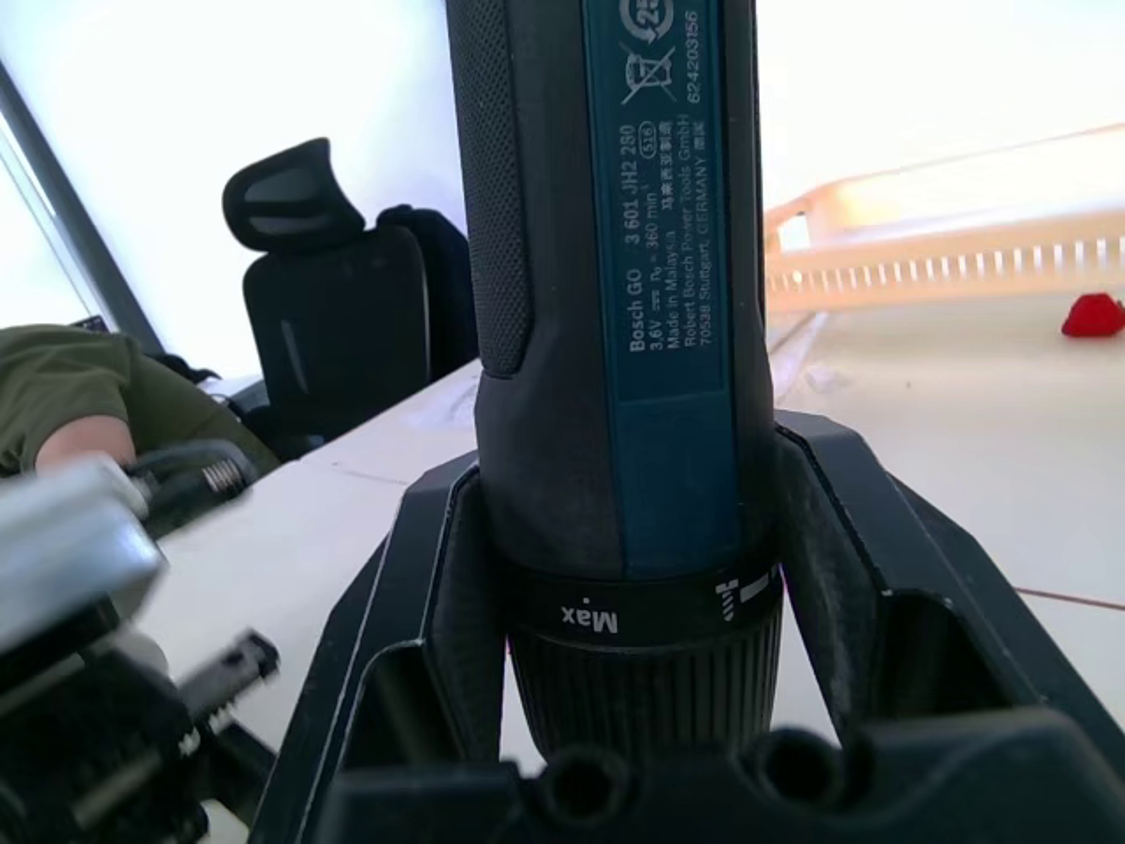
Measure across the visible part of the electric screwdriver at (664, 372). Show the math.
True size ≈ 3.2 cm
Edges: (481, 381), (767, 367)
Size in the image = √((767 - 481)² + (381 - 367)²) = 286 px
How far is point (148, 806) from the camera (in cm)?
14.4
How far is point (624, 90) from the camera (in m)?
0.064
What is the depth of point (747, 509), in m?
0.078
